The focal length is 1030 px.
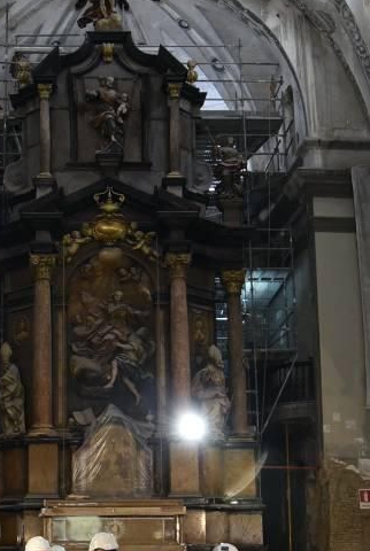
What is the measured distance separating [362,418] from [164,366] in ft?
10.2

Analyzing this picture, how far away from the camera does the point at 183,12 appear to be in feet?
68.3

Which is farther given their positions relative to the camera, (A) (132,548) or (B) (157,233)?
(B) (157,233)

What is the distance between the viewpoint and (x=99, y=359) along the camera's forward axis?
1577cm

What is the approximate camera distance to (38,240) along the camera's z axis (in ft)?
51.8

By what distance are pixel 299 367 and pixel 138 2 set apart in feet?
28.5

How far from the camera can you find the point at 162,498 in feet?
47.2

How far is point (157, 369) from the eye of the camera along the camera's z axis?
51.7 feet

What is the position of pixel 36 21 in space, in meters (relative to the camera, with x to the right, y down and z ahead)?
(-3.12, -5.33, 21.39)

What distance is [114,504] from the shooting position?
13.5 m

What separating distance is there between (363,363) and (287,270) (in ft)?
10.6

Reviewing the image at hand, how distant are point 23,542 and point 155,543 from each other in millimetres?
2052

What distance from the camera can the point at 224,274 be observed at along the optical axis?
16.8 meters

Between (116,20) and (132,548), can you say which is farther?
(116,20)

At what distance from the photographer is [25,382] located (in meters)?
15.7

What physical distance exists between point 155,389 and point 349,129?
17.9 feet

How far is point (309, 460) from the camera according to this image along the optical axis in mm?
17171

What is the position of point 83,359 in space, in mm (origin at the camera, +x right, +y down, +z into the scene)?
(-1560, 1295, 15663)

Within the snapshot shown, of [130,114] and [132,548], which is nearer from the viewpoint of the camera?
[132,548]

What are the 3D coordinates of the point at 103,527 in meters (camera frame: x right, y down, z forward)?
(-1.05, 3.28, 13.27)

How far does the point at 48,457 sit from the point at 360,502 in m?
4.65
